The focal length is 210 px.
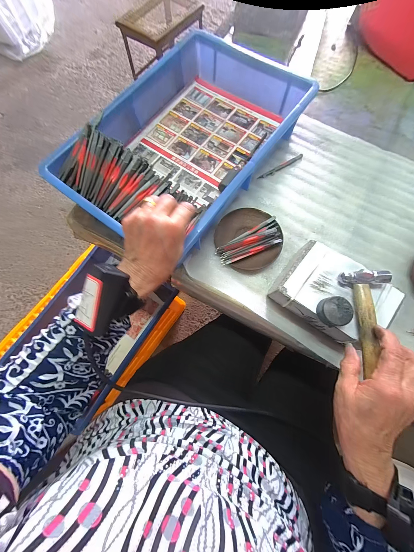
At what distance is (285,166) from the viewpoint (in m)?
0.420

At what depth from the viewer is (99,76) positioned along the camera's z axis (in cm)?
127.3

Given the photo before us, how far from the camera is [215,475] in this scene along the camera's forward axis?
22.4 centimetres

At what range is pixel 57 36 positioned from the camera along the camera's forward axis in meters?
1.383

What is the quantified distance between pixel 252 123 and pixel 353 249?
12.96 inches

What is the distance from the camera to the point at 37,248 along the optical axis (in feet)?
3.175

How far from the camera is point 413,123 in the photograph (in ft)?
1.482

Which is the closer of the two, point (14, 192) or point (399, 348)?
point (399, 348)

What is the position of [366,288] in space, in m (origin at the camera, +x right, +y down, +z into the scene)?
(0.213, 0.017, 0.283)

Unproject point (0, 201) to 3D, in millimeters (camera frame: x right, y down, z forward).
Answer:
(-1019, -368, 1042)

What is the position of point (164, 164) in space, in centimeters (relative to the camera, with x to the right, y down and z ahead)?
(-8.7, -22.7, 42.8)

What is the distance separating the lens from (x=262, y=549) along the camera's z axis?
17.4cm

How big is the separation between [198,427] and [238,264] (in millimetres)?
241

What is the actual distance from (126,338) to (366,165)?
708 mm

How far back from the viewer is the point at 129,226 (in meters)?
0.243

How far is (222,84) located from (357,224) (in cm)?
42.3

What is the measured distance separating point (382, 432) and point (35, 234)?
1.300 m

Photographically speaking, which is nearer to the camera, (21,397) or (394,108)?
(21,397)

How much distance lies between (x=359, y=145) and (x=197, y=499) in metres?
0.609

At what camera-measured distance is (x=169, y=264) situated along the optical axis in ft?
0.835

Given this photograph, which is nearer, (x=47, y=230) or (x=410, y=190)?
(x=410, y=190)

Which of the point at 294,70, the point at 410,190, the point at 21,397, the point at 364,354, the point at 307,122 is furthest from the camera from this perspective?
the point at 294,70

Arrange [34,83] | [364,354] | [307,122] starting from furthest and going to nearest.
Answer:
[34,83] → [307,122] → [364,354]
